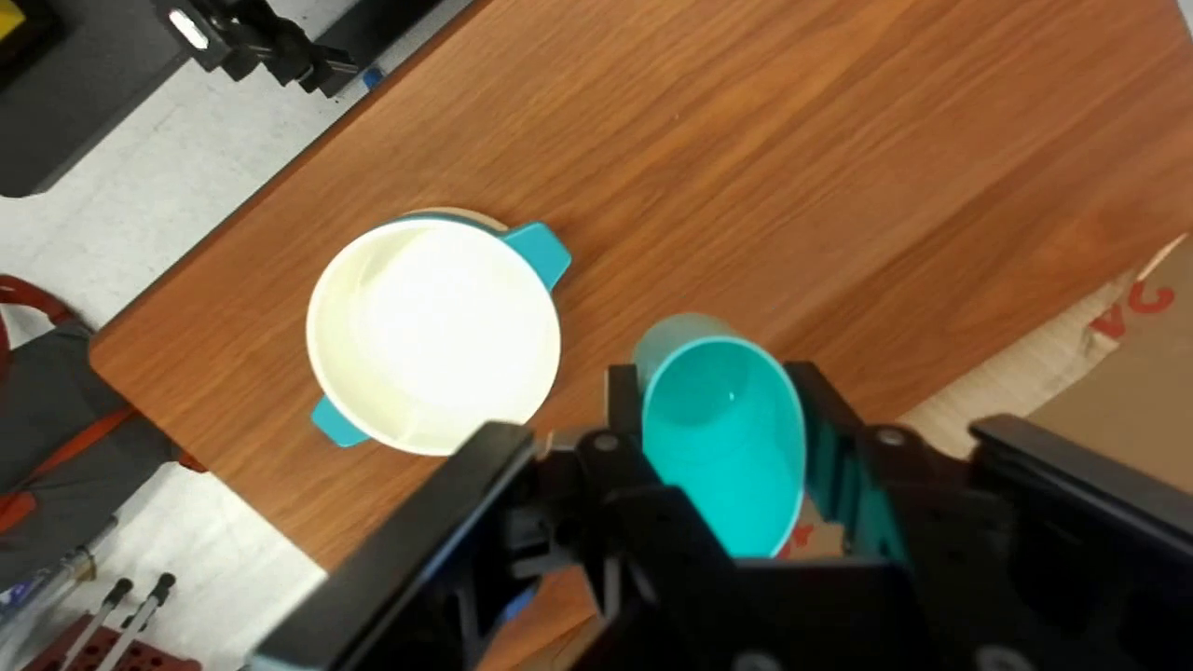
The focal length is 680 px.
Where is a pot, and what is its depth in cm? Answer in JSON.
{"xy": [438, 336], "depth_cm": 40.1}
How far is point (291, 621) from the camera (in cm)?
8.3
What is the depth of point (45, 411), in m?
0.983
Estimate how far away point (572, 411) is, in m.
0.423
